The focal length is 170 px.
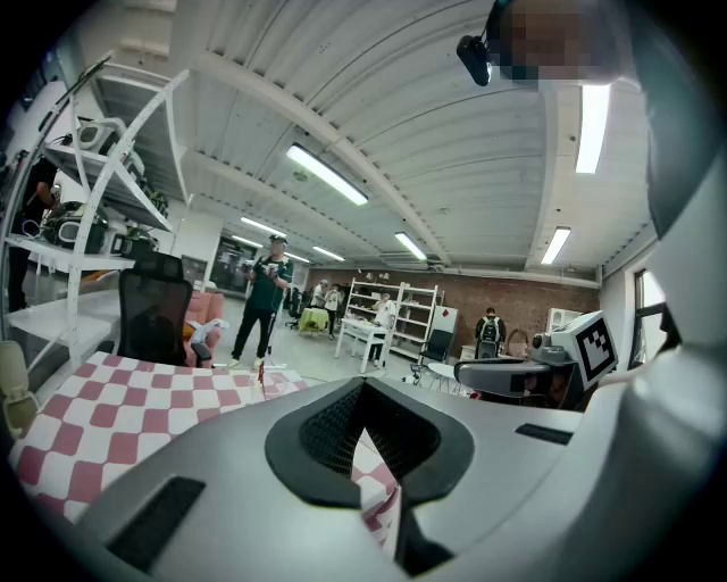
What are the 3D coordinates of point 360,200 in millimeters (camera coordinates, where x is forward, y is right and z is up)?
(2231, -32, 1288)

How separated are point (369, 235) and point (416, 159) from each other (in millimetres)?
2652

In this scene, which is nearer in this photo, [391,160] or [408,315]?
[391,160]

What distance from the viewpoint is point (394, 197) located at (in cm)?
231.8

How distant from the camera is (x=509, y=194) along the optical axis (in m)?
1.653

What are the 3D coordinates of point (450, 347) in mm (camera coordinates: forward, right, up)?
(3601, 2010, -1261)

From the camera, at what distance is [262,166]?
2.264 metres

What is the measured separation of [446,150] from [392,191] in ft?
3.161

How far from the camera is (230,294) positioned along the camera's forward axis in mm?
4867

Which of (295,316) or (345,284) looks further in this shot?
(345,284)

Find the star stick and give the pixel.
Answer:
[260, 379]

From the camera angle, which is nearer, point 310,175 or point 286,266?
point 286,266

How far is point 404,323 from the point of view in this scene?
4848 millimetres

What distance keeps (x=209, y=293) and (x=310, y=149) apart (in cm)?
220.8

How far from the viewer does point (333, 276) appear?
19.202ft

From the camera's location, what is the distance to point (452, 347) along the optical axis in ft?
12.858

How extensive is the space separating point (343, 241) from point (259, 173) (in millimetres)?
3021

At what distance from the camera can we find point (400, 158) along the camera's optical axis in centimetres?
174.8
